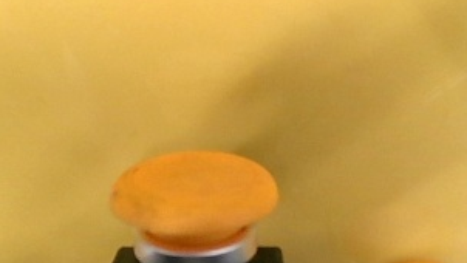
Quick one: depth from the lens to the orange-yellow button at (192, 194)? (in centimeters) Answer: 13.9 centimeters
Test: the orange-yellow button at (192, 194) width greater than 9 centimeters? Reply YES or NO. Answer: NO
